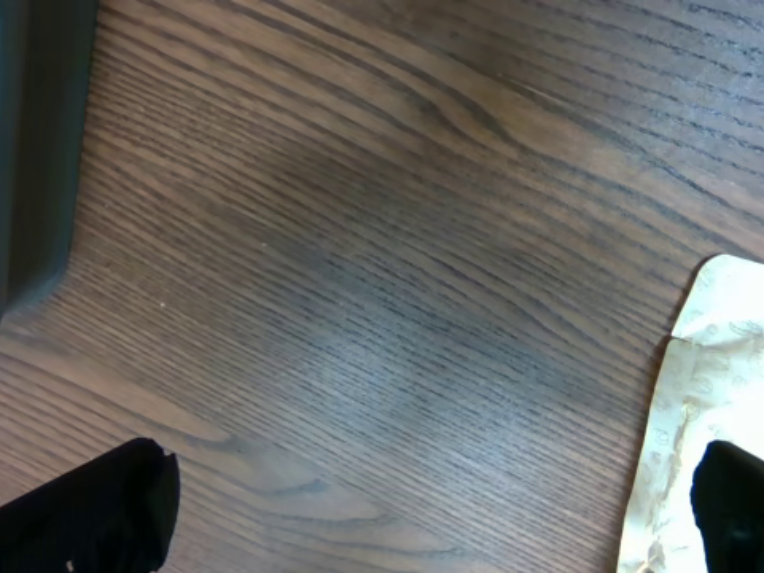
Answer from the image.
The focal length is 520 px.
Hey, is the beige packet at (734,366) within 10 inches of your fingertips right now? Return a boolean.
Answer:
True
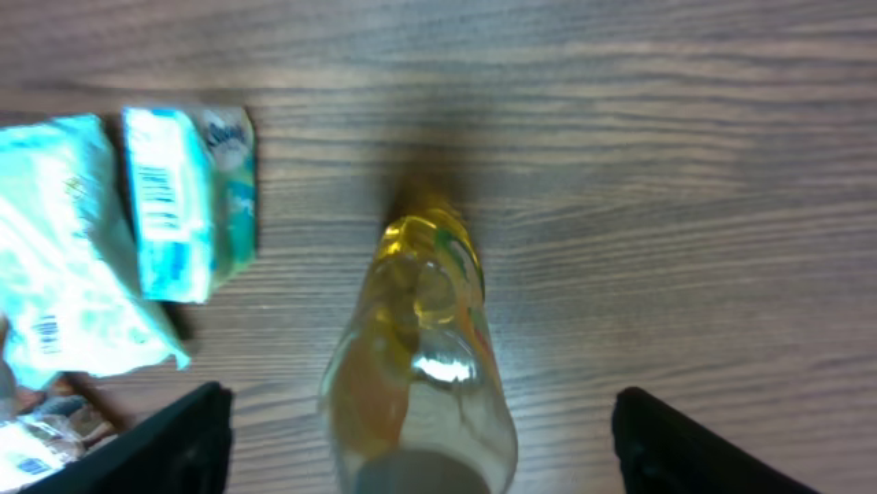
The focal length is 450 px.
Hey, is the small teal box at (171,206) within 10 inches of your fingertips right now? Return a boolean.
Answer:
True
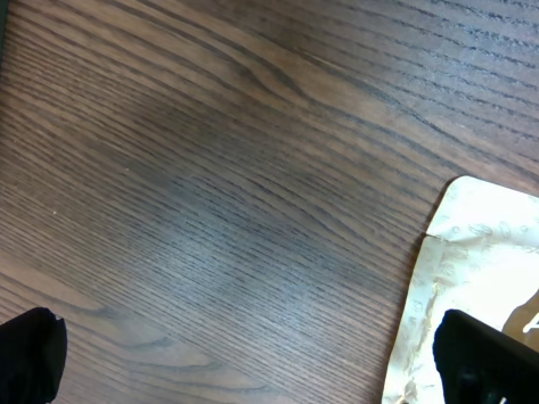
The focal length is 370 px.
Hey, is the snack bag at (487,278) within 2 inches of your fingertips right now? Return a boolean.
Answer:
False
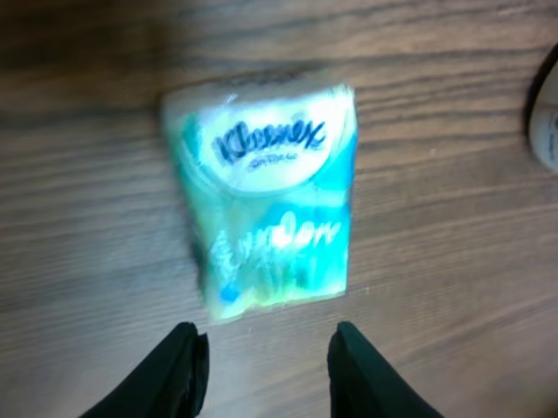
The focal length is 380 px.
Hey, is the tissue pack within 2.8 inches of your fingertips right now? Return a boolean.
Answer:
True
